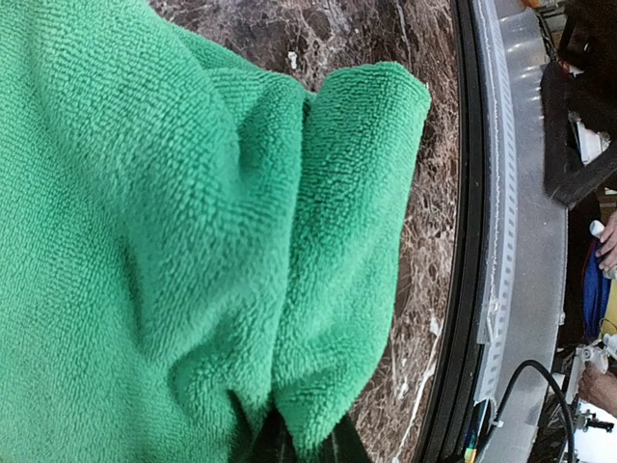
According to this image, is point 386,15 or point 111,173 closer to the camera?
point 111,173

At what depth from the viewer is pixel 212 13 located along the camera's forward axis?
0.323 ft

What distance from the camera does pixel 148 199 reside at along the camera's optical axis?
2.44 inches

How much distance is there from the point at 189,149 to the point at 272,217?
0.022 meters

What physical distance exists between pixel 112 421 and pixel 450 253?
19.0cm

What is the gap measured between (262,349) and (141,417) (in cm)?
4.2

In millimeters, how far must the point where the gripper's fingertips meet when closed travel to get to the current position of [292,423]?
25

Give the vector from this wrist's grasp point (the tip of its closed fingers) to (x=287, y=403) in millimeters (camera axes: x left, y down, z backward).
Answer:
(5, -13, 21)

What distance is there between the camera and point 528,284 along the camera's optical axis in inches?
11.80

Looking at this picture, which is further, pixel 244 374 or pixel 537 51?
pixel 537 51

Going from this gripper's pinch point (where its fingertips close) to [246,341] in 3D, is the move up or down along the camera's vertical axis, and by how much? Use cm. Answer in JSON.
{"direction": "up", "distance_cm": 3.0}

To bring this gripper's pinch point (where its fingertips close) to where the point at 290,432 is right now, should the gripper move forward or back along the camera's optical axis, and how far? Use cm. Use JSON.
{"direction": "back", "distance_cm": 2.4}

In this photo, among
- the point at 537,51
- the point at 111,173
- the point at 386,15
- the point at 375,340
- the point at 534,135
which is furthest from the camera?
the point at 537,51

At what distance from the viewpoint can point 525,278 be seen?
11.44 inches

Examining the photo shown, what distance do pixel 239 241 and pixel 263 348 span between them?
25 millimetres

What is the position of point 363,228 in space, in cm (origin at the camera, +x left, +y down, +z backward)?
(-1.5, -0.1, -7.6)

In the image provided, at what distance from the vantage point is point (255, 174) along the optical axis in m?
0.070

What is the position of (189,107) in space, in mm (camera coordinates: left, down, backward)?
(22, -25, -61)

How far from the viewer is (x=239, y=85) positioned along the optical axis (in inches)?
2.99

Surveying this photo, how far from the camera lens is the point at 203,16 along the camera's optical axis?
0.097 metres

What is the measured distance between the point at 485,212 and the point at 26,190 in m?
0.265

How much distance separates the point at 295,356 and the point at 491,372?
0.248 m

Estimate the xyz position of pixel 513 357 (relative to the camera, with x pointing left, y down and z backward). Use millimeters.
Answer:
(-220, 129, -276)

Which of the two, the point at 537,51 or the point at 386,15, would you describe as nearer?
the point at 386,15

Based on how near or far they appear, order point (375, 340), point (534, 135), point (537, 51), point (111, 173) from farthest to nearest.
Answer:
point (537, 51) > point (534, 135) > point (375, 340) > point (111, 173)

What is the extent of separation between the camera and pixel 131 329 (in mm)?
72

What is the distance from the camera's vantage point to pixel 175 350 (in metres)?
0.070
